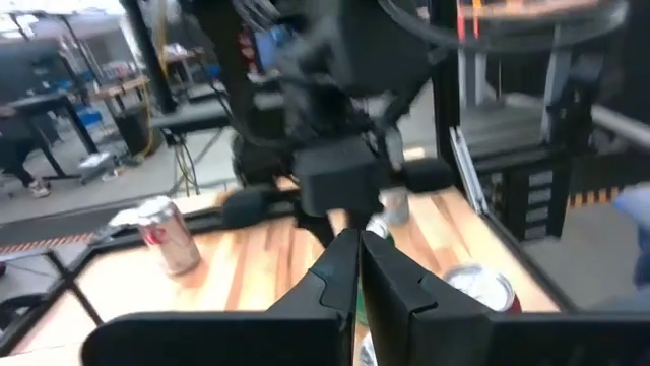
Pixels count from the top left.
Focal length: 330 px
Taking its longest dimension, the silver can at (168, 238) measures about 0.133 metres.
